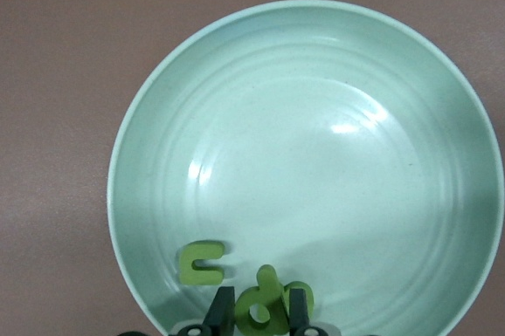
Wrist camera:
The green plate is approximately 19 cm in width.
